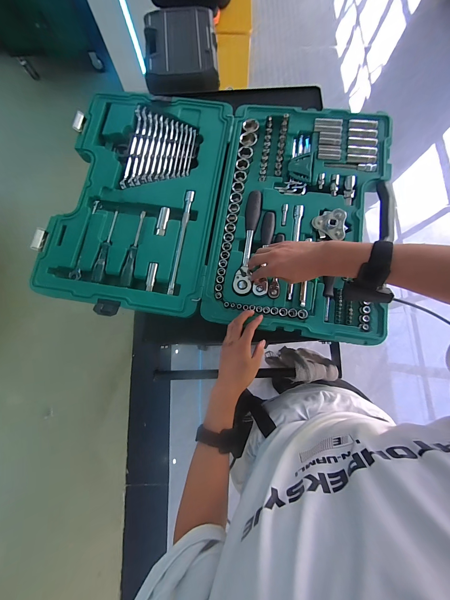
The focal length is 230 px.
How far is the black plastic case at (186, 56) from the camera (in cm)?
88.6
